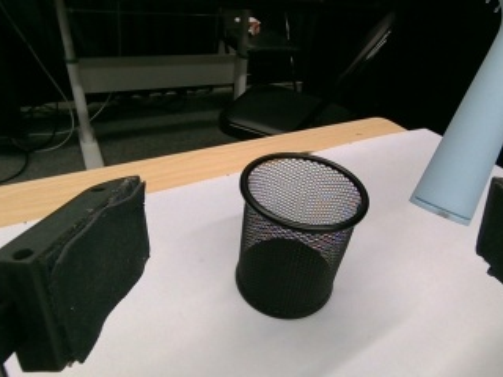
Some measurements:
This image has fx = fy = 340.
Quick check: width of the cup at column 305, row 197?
~7.5 cm
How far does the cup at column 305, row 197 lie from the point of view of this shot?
~29.0 cm
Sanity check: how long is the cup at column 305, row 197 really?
~12.7 cm
